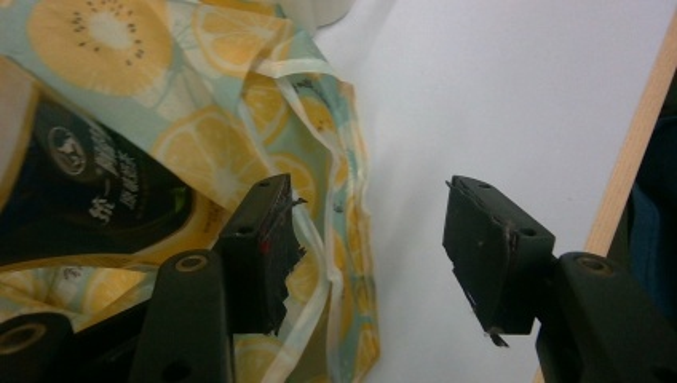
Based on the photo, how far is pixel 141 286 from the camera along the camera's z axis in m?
0.16

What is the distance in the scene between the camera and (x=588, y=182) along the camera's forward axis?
0.580ft

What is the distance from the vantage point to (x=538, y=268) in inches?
2.87

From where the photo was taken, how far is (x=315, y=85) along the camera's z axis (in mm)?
162

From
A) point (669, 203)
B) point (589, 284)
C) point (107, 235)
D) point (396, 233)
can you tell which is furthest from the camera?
point (669, 203)

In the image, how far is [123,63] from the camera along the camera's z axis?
4.77 inches

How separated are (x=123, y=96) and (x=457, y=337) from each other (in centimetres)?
17.5

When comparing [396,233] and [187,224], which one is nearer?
[187,224]

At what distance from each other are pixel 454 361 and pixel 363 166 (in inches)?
4.12

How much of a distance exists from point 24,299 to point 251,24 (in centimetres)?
16.4

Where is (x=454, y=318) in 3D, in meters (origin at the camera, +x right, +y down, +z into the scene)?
(0.057, 0.062, 0.170)

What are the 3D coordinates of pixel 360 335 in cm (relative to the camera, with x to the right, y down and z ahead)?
(0.9, 6.2, 14.8)

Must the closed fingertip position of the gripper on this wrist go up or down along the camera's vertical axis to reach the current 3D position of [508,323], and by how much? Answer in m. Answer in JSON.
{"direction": "down", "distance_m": 0.022}

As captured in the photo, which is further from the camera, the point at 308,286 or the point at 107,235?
the point at 308,286

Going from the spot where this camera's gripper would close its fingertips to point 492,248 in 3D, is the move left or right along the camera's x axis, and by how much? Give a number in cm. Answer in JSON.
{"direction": "right", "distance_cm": 2.6}

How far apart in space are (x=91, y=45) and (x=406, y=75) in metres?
0.14

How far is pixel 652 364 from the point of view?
0.05 meters

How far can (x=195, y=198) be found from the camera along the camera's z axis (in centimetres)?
15.6

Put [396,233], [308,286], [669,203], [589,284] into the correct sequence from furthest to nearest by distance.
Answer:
[669,203]
[396,233]
[308,286]
[589,284]

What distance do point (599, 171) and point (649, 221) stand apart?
107mm

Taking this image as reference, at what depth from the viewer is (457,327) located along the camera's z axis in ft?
0.55

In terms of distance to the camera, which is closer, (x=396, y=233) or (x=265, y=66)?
(x=265, y=66)

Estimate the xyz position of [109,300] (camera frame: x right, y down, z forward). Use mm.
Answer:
(-118, 56, 178)

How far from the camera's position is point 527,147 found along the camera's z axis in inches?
7.15

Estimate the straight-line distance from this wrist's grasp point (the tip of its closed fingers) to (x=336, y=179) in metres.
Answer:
0.03

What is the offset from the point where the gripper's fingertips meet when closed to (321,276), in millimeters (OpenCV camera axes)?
(-16, 25, 20)

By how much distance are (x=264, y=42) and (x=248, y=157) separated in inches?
1.65
